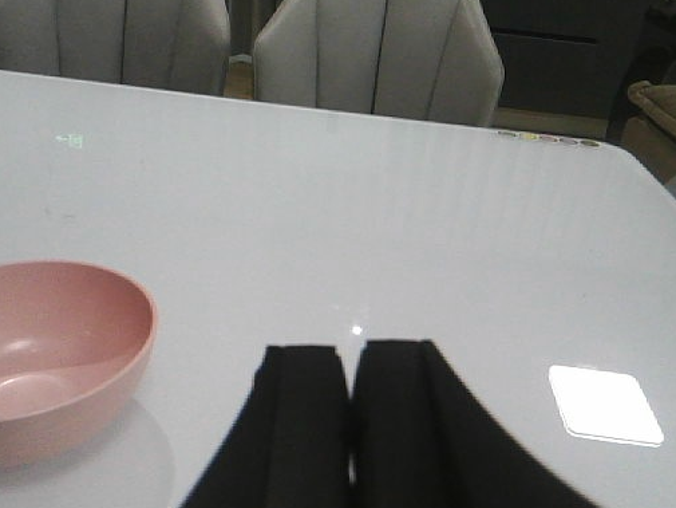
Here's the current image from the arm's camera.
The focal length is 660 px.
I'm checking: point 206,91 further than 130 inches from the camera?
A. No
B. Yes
A
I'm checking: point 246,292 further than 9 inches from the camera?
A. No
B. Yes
B
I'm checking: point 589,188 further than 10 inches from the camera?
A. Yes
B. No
A
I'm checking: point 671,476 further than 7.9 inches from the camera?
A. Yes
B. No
A
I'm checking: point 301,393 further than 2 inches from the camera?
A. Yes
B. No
A
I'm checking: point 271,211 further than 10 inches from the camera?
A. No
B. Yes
B
